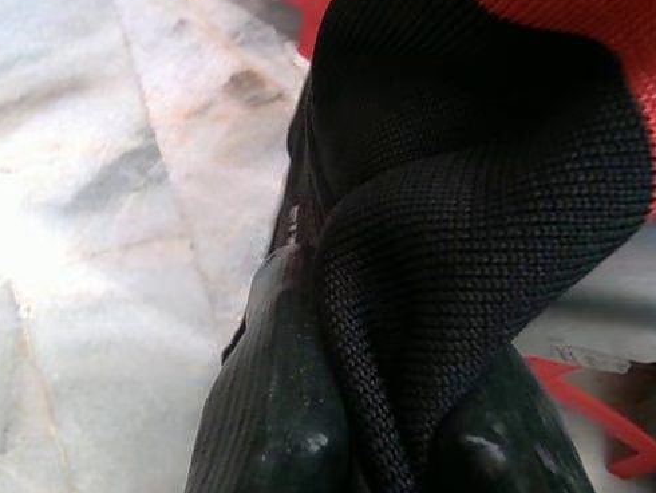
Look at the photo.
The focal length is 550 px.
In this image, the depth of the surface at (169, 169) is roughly 944 mm.
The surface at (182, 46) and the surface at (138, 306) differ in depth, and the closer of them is the surface at (138, 306).
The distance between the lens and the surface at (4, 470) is 706 mm.
